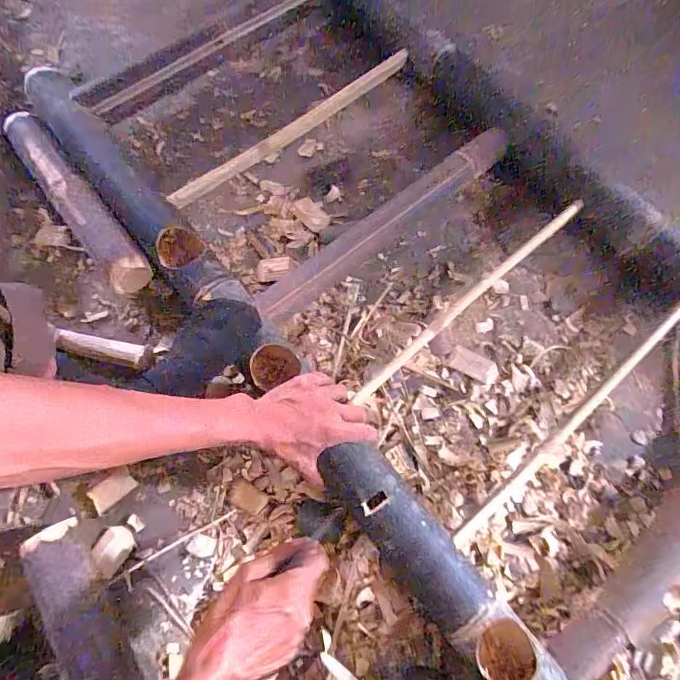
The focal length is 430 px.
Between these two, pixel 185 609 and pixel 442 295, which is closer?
pixel 185 609

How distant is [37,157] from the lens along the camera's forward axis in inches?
24.92

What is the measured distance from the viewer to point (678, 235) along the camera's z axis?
0.60 meters

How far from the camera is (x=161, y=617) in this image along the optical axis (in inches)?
19.29

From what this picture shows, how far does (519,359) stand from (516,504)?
18.8 cm

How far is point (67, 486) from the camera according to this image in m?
0.52

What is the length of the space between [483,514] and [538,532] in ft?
0.29

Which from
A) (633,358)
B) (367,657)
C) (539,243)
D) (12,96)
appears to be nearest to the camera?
(367,657)

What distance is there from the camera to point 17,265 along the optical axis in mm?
643

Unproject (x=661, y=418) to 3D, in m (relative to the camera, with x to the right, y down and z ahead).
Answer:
(0.432, 0.106, 0.585)

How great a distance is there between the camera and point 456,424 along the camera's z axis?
0.56 meters

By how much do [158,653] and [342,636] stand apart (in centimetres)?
20.2

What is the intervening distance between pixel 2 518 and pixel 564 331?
0.76 m

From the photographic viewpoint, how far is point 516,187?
657 millimetres

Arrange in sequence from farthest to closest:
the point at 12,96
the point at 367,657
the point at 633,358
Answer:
the point at 12,96 > the point at 633,358 > the point at 367,657

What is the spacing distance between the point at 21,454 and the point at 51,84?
624 millimetres

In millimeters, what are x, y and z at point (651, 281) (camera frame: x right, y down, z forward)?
(446, -84, 623)

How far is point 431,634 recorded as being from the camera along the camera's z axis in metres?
0.46

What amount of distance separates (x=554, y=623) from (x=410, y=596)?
6.82 inches

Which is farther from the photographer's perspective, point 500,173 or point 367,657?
point 500,173

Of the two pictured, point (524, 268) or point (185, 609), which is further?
point (524, 268)

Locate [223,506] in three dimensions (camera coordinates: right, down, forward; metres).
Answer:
(-0.142, 0.202, 0.530)

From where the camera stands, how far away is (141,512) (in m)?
0.52
